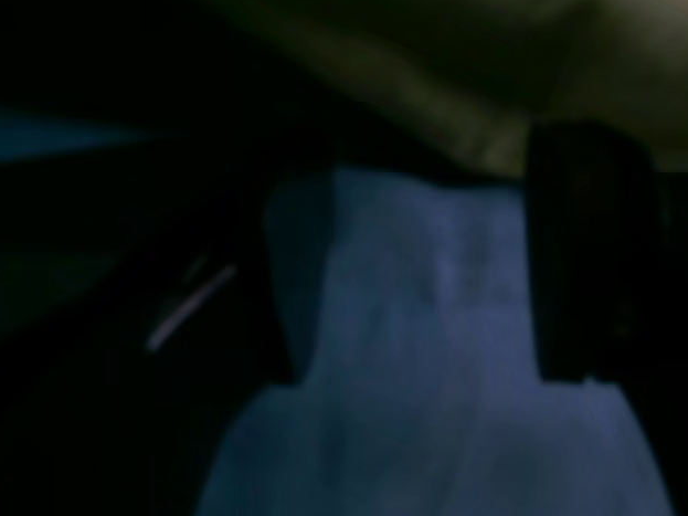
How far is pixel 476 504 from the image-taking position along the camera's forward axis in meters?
0.139

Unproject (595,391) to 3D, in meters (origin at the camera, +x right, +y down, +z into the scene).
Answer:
(0.066, 0.035, 0.151)

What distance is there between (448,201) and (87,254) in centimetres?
7.3

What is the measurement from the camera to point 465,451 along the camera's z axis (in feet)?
0.452

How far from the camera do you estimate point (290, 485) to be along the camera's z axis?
125 millimetres

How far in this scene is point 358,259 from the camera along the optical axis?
129mm

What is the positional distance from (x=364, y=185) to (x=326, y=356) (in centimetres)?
3.7

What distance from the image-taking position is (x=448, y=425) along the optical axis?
0.447 ft

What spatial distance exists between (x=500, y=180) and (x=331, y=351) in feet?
0.185

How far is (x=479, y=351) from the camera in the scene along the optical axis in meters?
0.139

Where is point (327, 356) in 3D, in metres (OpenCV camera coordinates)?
(-0.003, 0.020, 0.127)

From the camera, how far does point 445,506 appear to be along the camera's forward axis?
136 millimetres

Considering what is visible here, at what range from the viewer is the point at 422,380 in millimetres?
134

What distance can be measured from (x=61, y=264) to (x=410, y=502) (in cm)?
8.4

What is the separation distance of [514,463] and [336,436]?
0.046m

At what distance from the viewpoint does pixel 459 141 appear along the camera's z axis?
12.6 centimetres

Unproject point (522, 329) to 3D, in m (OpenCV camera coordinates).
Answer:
(0.044, 0.018, 0.143)

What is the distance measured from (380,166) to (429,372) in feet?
0.155
